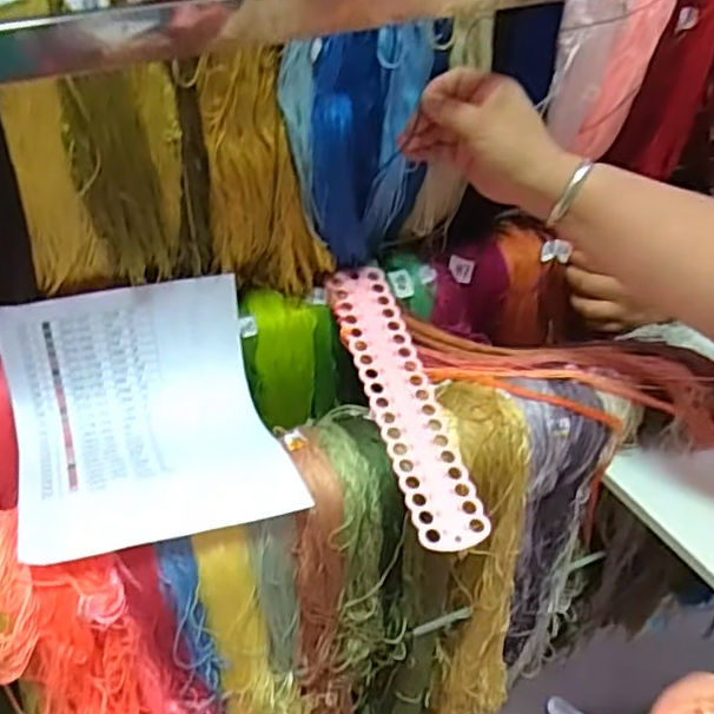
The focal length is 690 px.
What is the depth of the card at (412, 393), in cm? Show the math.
Edge pixels: (346, 271), (463, 552)
True size: about 27.4 cm
Size in the image = sqrt((463 - 346)^2 + (552 - 271)^2) = 304 px
Depth = focal length * true size / size in the image = 690 * 27.4 / 304 = 62.2 cm
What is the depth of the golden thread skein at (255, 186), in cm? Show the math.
Edge pixels: (230, 51), (291, 295)
True size: about 21.7 cm
Size in the image = sqrt((291 - 230)^2 + (295 - 51)^2) = 252 px
Depth = focal length * true size / size in the image = 690 * 21.7 / 252 = 59.4 cm
